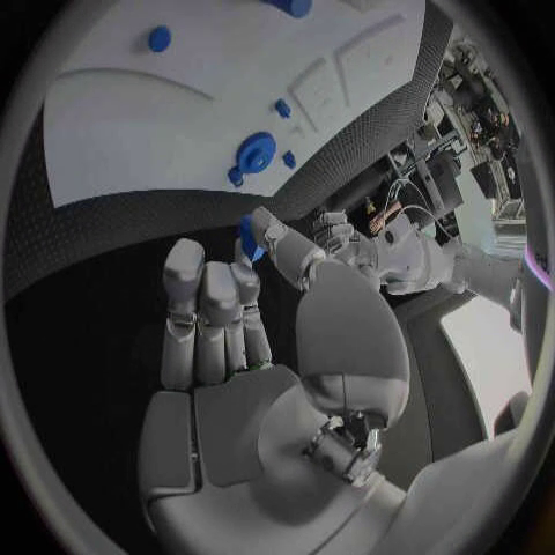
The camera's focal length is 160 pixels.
Measured from the camera, pixel (194, 199) is 0.221 m away.
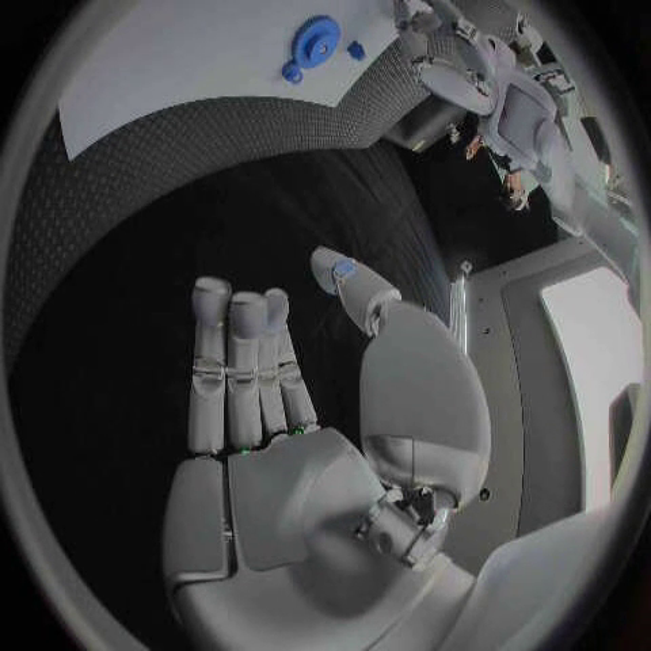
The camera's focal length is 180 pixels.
Measured from the camera, pixel (204, 178) is 0.215 m away.
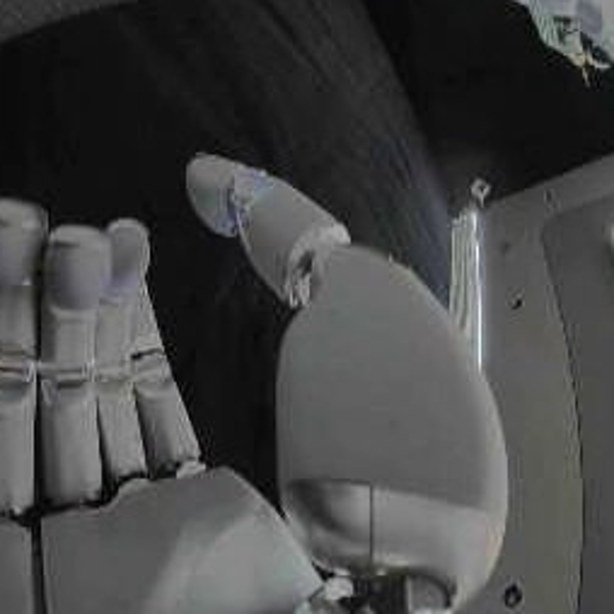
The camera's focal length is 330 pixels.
Measured from the camera, pixel (44, 1) is 0.152 m away.
